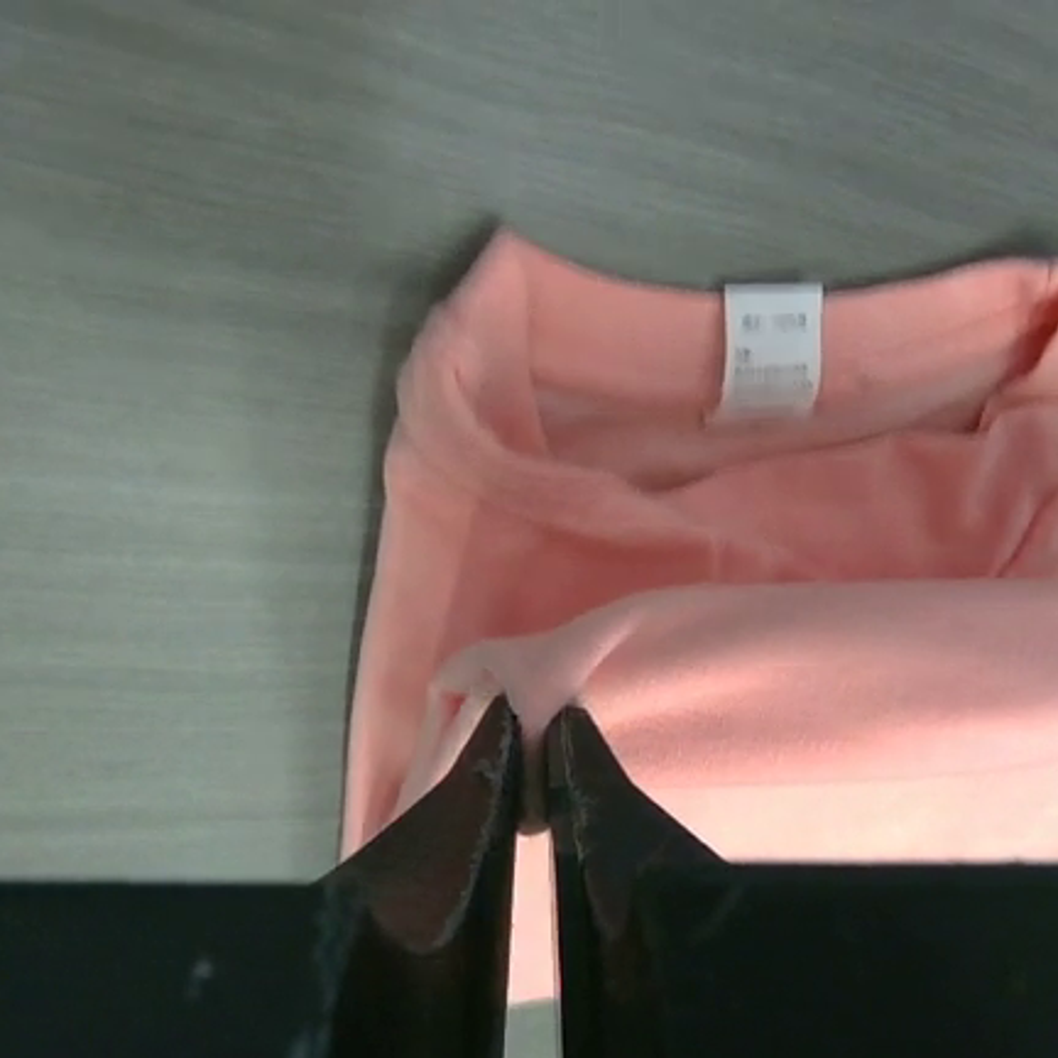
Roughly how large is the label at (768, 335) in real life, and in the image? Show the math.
Real size ~ 3.2 cm
Endpoints: (766, 414), (770, 284)
Apparent size = sqrt((770 - 766)**2 + (414 - 284)**2) = 130 px
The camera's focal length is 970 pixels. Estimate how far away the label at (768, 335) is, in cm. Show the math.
Distance = focal length * real size / apparent size = 970 * 3.2 / 130 = 23.9 cm
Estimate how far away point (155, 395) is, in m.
0.198
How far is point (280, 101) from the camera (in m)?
0.175
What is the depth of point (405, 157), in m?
0.187
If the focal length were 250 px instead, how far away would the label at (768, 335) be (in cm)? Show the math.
Distance = focal length * real size / apparent size = 250 * 3.2 / 130 = 6.2 cm
